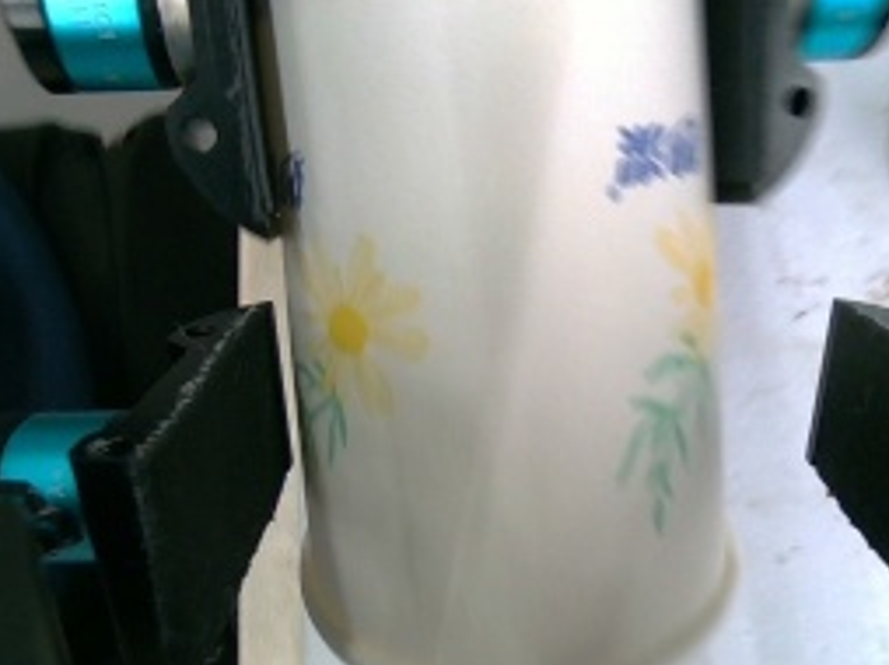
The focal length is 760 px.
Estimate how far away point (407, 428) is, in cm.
7.6
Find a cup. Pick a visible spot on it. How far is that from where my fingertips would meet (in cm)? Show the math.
Where the fingertips would meet: at (549, 435), depth ≈ 11.2 cm
Cup: at (502, 232), depth ≈ 7.0 cm
Ahead = object depth - fingertip depth = 7.0 - 11.2 = -4.2 cm
Right of the fingertips ≈ -0.8 cm
Down from the fingertips ≈ -2.1 cm
Distance = √(ahead² + right² + down²) = √((-4.2)² + (-0.8)² + (-2.1)²) = 4.8 cm
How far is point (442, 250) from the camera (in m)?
0.071
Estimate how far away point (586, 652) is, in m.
0.079
